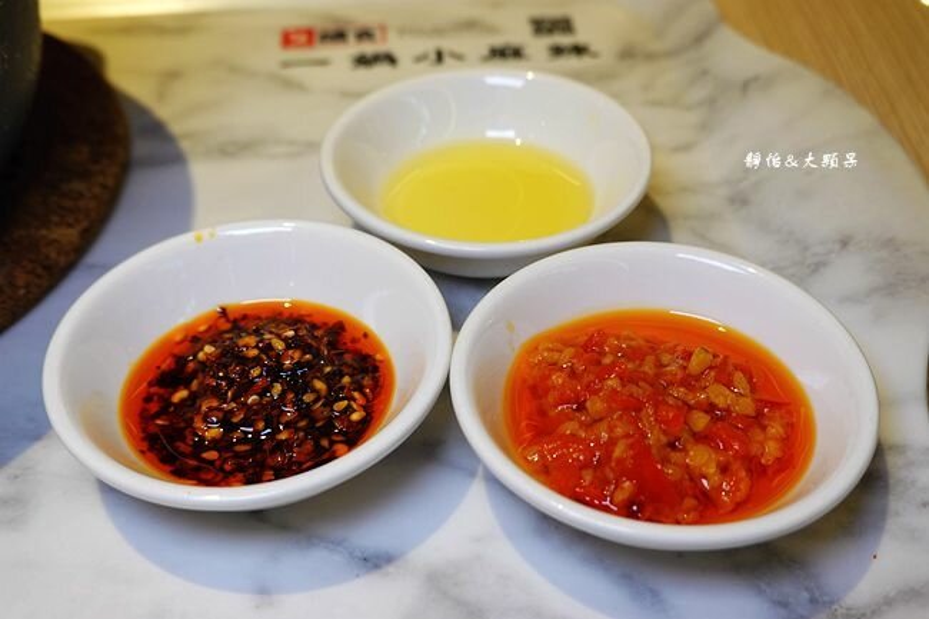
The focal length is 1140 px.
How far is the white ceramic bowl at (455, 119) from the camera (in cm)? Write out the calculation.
Edge pixels: (320, 172), (651, 172)
Actual size ≈ 10.1 cm
Apparent size = 651 - 320 = 331 px
Distance from the camera = focal length * actual size / apparent size = 1140 * 10.1 / 331 = 34.8 cm
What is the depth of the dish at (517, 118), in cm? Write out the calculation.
Edge pixels: (319, 168), (651, 168)
Actual size ≈ 10.1 cm
Apparent size = 651 - 319 = 332 px
Distance from the camera = focal length * actual size / apparent size = 1140 * 10.1 / 332 = 34.7 cm
